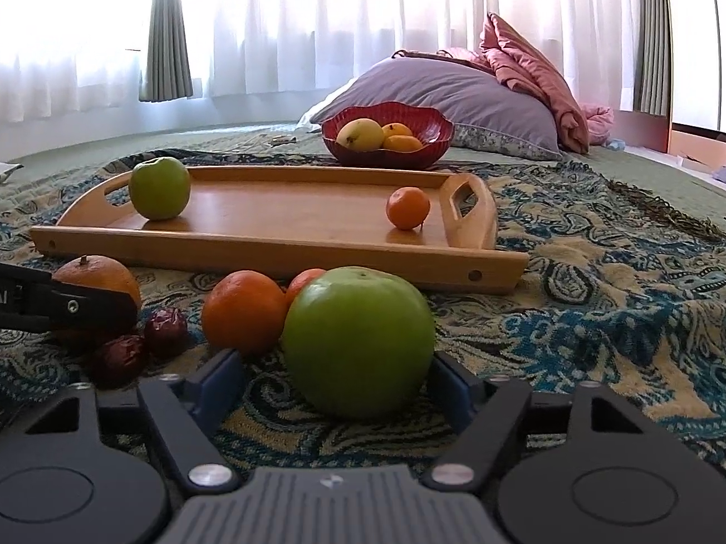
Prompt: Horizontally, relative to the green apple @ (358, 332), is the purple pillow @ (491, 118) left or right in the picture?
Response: Right

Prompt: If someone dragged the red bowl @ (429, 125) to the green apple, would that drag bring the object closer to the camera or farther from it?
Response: Closer

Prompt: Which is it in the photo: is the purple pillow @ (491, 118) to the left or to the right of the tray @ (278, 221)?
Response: Right

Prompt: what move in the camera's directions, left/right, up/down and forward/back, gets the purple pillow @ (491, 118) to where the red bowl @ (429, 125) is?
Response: 0.207 meters left, 0.100 meters down and 0.216 meters back

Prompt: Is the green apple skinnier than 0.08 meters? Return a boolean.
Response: True

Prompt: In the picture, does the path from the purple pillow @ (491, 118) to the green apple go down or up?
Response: Down

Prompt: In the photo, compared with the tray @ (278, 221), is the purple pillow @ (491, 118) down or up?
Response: Up

